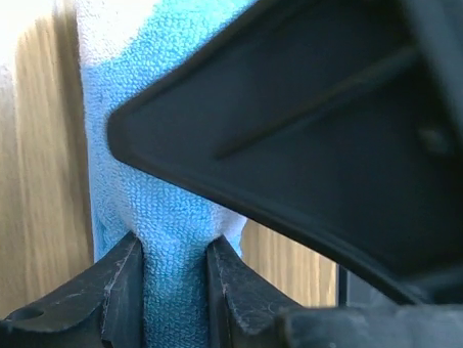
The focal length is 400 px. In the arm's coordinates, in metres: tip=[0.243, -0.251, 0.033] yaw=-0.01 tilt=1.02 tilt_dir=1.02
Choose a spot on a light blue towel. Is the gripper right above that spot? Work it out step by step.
Light blue towel: pixel (146, 17)
Where the gripper would land: (176, 236)
Gap right in the picture ≈ -0.031 m
Gap up in the picture ≈ 0.065 m
Picture right, in the arm's axes = (cos(yaw), sin(yaw)) = (cos(-0.01), sin(-0.01)) = (1.000, -0.010)
Picture up, in the arm's axes = (-sin(yaw), cos(yaw)) = (0.010, 1.000)
Move = gap right * picture right + gap up * picture up = -0.031 * (1.000, -0.010) + 0.065 * (0.010, 1.000) = (-0.030, 0.065) m
New position = tip + move = (0.243, -0.251) + (-0.030, 0.065) = (0.213, -0.186) m
Distance to move = sqrt((-0.030)^2 + 0.065^2) = 0.072 m
Lined up (within 0.02 m)? 0.072 >= 0.02, so no
